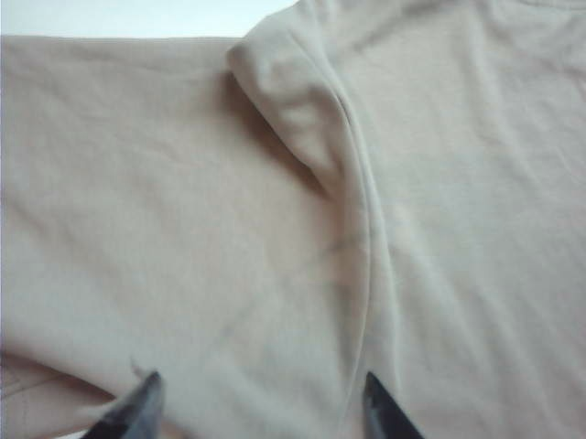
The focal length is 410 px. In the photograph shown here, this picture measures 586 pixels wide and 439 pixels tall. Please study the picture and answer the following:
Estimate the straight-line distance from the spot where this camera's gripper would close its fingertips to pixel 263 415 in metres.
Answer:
0.099

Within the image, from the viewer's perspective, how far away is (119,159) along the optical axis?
186 mm

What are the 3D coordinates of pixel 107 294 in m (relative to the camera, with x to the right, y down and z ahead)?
(-0.080, 0.031, 0.174)

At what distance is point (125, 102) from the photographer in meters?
0.192

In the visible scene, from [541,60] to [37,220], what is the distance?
0.297m

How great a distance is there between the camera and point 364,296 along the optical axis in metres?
0.203

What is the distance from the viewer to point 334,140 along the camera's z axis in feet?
0.623

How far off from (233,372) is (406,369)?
0.084 metres

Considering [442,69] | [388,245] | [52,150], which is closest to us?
[52,150]

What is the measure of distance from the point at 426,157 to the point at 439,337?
0.315 feet

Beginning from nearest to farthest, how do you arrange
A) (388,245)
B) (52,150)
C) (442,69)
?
1. (52,150)
2. (388,245)
3. (442,69)

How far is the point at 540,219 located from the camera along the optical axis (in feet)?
0.796

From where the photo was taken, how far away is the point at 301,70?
17.8 cm

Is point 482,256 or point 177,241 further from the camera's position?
point 482,256

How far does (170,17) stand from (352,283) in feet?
0.522

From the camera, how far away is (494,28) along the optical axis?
26.1 cm

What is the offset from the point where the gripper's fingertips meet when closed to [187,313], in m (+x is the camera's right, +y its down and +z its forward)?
(-0.040, 0.002, 0.086)

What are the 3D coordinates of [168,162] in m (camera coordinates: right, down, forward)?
(-0.061, -0.027, 0.192)

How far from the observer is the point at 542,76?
265 millimetres

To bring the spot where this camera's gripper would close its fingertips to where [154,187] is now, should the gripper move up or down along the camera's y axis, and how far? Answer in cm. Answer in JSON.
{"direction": "up", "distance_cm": 5.3}

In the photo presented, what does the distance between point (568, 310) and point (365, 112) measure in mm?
160

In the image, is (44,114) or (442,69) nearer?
(44,114)

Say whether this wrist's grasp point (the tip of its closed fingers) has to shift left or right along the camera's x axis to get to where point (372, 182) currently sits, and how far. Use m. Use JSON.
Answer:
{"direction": "right", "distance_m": 0.045}

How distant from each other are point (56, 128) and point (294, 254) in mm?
119

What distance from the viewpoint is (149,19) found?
0.203 metres

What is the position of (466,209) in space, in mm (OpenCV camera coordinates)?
(92, -6, 230)

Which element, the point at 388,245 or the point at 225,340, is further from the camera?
the point at 388,245
